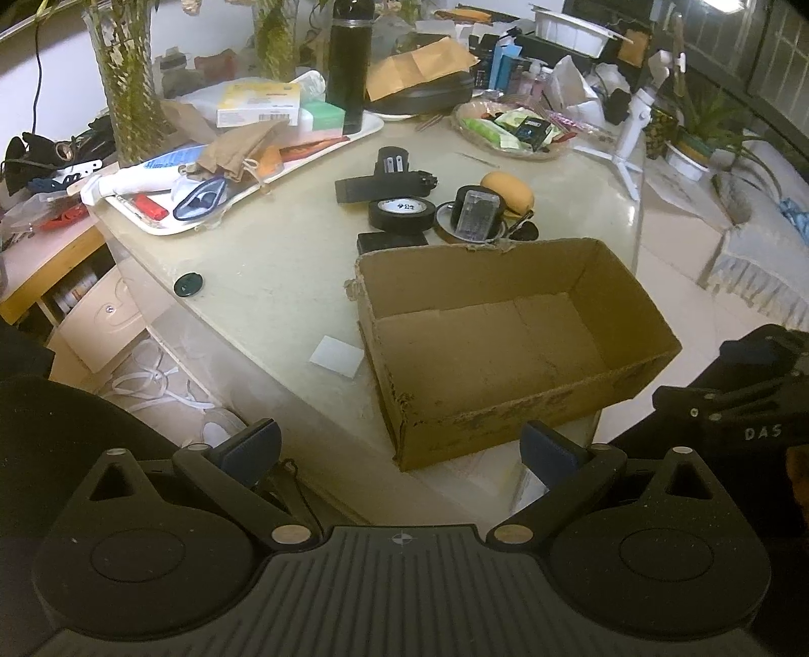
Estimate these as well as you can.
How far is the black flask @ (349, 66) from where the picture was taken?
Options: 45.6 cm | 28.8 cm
45.6 cm
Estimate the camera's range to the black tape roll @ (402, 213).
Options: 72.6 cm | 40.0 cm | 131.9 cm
40.0 cm
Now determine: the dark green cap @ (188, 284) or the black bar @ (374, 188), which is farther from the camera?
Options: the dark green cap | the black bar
the black bar
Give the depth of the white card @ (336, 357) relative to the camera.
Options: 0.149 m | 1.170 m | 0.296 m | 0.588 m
0.296 m
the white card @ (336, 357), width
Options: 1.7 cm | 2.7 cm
2.7 cm
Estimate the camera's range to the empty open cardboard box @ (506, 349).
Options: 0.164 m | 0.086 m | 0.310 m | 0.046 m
0.310 m
